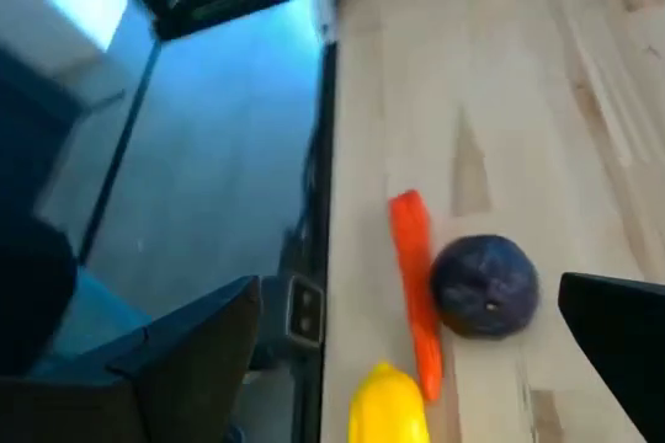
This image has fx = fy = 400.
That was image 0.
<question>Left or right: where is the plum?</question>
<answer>right</answer>
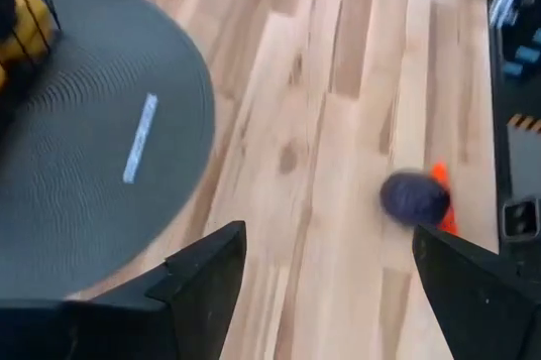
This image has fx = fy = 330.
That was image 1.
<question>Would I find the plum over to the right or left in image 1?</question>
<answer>right</answer>
